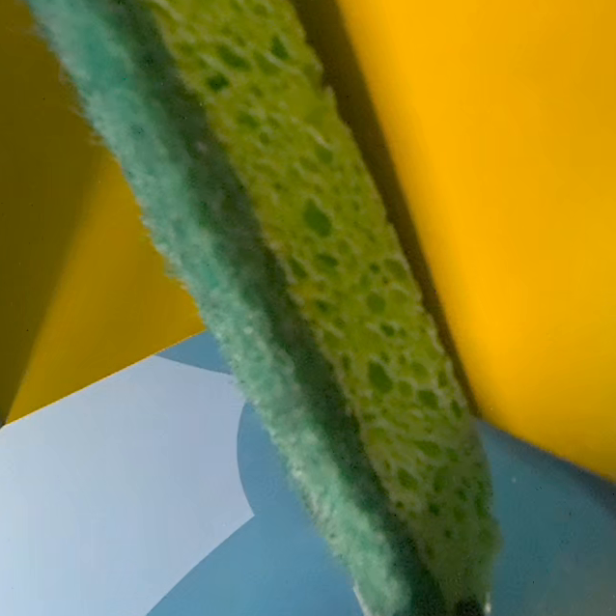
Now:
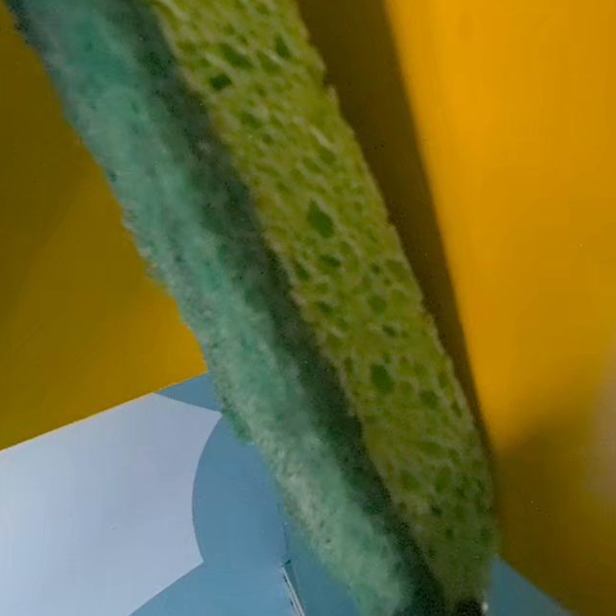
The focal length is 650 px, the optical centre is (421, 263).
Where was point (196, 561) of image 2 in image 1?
[248, 515]
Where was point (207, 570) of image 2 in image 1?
[258, 523]
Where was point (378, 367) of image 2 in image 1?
moved
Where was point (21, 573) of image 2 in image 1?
[96, 532]
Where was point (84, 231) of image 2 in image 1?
[101, 211]
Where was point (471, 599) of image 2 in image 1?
on the gripper
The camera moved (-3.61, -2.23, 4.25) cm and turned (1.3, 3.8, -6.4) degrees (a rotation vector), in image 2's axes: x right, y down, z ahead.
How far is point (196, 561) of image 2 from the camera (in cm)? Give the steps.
Match in image 1: (248, 515)
Lens distortion: small, but non-square pixels can throw off triangulation
Depth by eye ≈ 53.4 cm
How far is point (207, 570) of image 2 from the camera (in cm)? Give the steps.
Match in image 1: (258, 523)
Lens distortion: small, but non-square pixels can throw off triangulation
Depth by eye ≈ 54.2 cm
